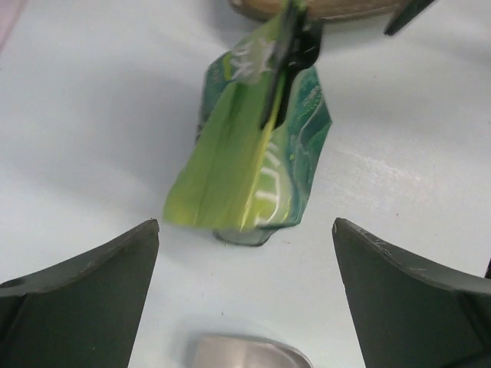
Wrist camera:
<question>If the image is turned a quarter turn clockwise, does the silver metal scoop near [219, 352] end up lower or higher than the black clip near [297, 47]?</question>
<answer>higher</answer>
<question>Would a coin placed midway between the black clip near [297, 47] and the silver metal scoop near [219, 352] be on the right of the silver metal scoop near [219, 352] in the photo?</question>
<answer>yes</answer>
